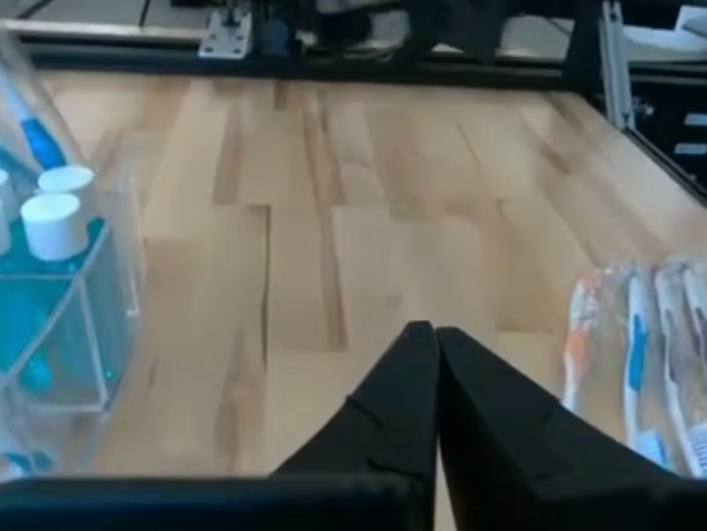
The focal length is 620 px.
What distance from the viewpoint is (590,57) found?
722mm

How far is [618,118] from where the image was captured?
689mm

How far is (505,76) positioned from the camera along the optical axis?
2.434ft

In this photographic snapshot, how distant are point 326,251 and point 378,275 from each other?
0.04 m

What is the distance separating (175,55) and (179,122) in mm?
144

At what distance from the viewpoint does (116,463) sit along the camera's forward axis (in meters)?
0.29

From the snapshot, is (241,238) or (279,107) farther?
(279,107)

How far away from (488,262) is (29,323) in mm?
294

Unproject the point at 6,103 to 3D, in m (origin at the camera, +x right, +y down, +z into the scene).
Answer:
(-0.143, -0.067, 0.256)

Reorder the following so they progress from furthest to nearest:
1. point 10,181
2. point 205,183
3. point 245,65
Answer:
point 245,65, point 205,183, point 10,181

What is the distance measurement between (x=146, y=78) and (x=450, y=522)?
1.903ft

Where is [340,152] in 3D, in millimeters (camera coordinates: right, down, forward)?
(-12, -105, 570)

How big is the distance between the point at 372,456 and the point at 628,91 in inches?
29.25

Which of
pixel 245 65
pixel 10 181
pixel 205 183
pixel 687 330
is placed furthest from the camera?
pixel 245 65

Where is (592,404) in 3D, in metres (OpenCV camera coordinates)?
(0.131, 0.076, 0.334)

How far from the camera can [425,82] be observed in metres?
0.74

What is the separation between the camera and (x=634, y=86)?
764 millimetres

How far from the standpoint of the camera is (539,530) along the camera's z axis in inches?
2.25

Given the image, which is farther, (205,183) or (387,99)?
(387,99)

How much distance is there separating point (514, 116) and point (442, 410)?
64.4cm

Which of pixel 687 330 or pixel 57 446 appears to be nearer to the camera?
pixel 57 446

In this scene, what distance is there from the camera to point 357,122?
0.63 m

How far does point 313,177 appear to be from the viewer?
0.52m
